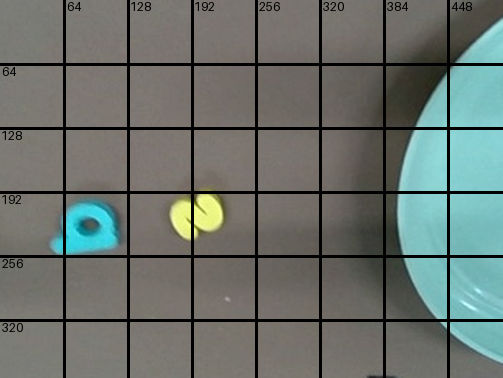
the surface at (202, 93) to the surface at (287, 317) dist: 5.0 inches
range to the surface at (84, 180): 12.1 inches
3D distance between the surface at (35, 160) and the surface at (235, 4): 4.7 inches
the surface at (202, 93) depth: 11.5 inches
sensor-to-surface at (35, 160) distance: 11.9 inches
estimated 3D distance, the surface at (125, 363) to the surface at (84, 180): 4.2 inches
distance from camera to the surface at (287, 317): 13.4 inches
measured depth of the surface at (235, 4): 10.9 inches
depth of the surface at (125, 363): 13.7 inches
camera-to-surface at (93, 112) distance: 11.6 inches
